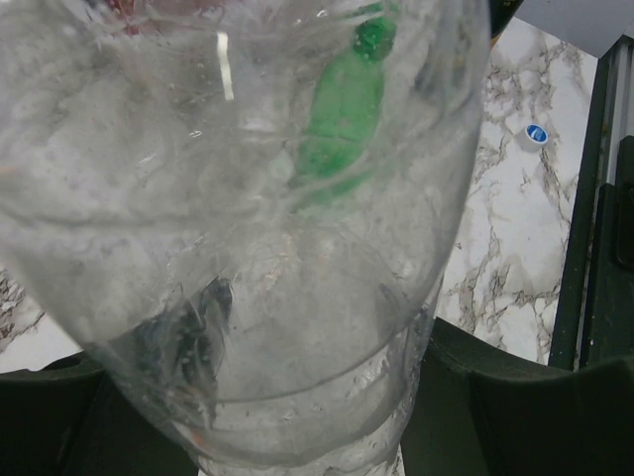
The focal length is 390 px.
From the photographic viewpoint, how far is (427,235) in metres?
0.359

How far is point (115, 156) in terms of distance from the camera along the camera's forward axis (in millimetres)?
276

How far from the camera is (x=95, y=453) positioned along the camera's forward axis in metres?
0.066

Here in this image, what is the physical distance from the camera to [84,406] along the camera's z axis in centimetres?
6.0

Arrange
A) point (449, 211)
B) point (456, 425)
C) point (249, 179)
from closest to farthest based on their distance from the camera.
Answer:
1. point (456, 425)
2. point (249, 179)
3. point (449, 211)

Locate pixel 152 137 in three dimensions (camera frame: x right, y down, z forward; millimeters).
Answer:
(-123, -77, 282)

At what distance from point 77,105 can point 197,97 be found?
0.288 ft

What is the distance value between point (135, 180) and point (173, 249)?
0.060m

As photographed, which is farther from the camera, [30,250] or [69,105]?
[69,105]

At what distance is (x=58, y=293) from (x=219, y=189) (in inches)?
5.04

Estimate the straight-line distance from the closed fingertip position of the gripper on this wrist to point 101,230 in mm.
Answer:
173

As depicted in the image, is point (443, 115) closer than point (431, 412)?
No

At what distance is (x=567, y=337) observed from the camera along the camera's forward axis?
1.172 ft

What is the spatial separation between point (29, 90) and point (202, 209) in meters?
0.157

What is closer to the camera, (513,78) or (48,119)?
(48,119)

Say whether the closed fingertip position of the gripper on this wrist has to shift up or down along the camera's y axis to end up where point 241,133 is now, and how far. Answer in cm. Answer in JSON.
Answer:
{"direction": "up", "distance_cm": 9.9}

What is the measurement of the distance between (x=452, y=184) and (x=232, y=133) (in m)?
0.231

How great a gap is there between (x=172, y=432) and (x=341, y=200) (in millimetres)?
213

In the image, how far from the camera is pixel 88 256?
247 millimetres

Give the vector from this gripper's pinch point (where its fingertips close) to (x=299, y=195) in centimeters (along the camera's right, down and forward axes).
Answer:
(-0.8, -5.2, 12.9)

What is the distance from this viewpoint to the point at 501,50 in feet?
1.705

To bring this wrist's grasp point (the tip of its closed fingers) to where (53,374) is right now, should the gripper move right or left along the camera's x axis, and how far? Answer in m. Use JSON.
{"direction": "left", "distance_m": 0.040}

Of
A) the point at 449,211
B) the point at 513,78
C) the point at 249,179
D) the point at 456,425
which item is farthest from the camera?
the point at 513,78

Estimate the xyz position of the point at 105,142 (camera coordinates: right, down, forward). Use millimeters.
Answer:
(-155, -73, 278)

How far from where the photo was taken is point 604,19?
22.18 inches

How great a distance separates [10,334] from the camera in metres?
0.265

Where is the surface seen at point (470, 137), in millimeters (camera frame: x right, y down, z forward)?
(168, -118, 432)
